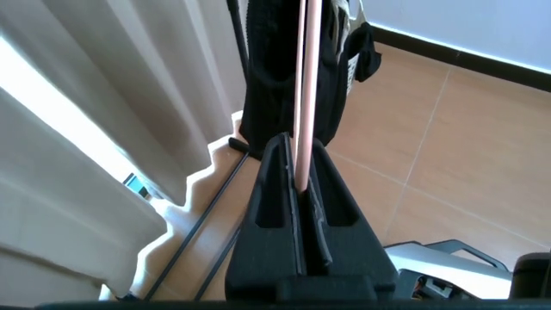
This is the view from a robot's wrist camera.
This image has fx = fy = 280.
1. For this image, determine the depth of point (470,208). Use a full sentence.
From the look of it, point (470,208) is 44.6 inches from the camera.
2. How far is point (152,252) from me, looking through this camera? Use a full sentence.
In this image, the depth of point (152,252) is roughly 43.7 inches.
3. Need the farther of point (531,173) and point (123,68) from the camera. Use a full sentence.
Out of point (531,173) and point (123,68), the one further from the camera is point (531,173).
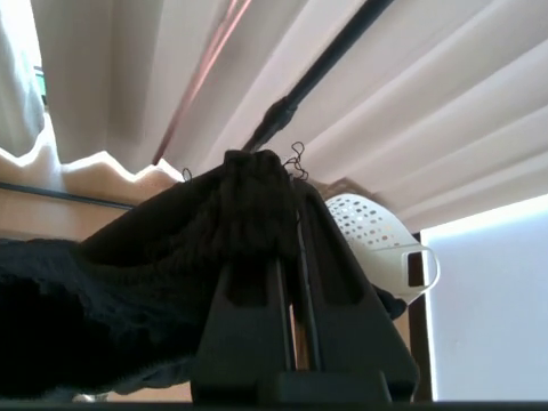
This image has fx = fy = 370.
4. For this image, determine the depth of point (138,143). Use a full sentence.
From the look of it, point (138,143) is 44.0 inches from the camera.
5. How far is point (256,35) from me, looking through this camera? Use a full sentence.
In this image, the depth of point (256,35) is roughly 26.8 inches.
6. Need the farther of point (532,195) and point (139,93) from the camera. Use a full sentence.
Out of point (532,195) and point (139,93), the one further from the camera is point (532,195).
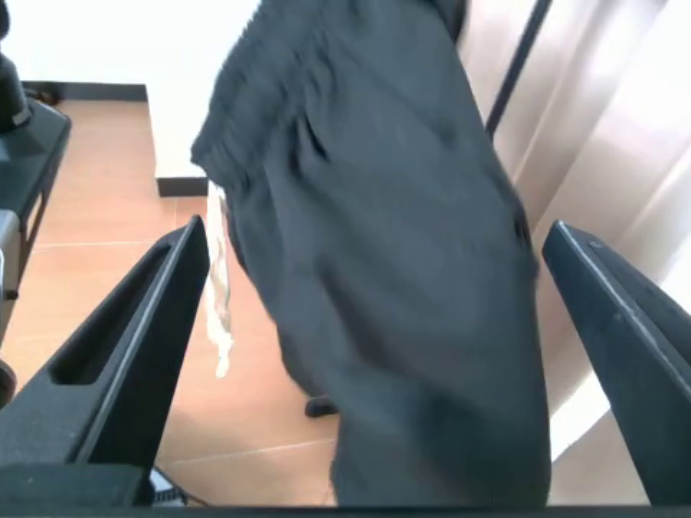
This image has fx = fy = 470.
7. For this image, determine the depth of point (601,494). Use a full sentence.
From the look of it, point (601,494) is 34.1 inches from the camera.
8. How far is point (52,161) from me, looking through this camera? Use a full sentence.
In this image, the depth of point (52,161) is roughly 21.3 inches.
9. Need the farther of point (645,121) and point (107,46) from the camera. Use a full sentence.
Out of point (645,121) and point (107,46), the one further from the camera is point (107,46).
